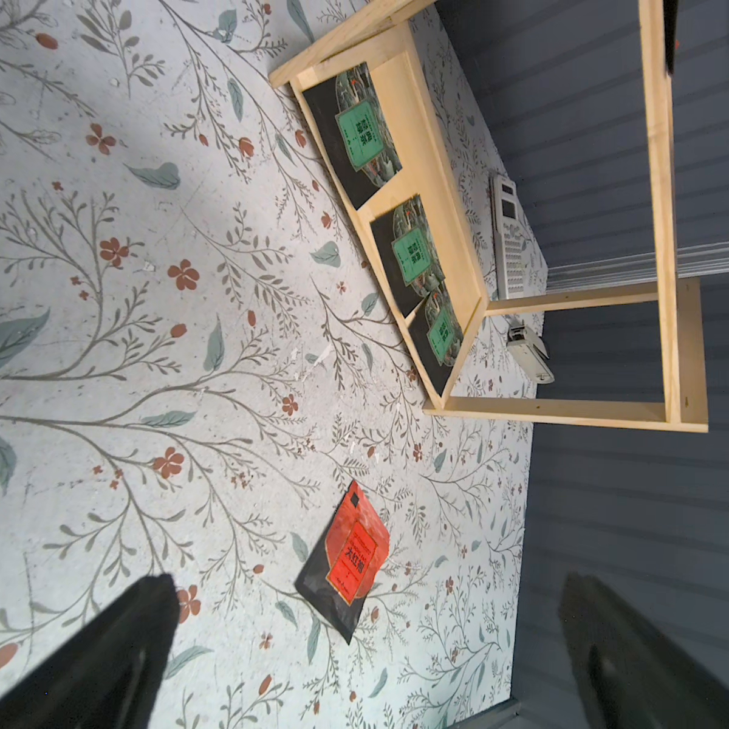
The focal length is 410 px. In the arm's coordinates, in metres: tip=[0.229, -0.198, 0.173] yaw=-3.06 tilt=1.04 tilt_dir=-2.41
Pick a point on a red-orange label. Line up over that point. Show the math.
Red-orange label: at (346, 575)
Where the gripper would land: (86, 498)
Offset right in the picture: about 0.181 m
Offset up in the picture: about -0.086 m
Picture right, in the arm's axes = (cos(yaw), sin(yaw)) = (cos(-3.06), sin(-3.06)) = (-0.997, -0.082)
Picture up, in the arm's axes = (-sin(yaw), cos(yaw)) = (0.082, -0.997)
Move = offset right * picture right + offset up * picture up = 0.181 * (-0.997, -0.082) + (-0.086) * (0.082, -0.997) = (-0.188, 0.071) m
New position = tip + move = (0.229, -0.198) + (-0.188, 0.071) = (0.041, -0.127) m
Distance to move = sqrt((-0.188)^2 + 0.071^2) = 0.201 m
Lined up before moving (within 0.02 m)? 0.201 >= 0.02, so no
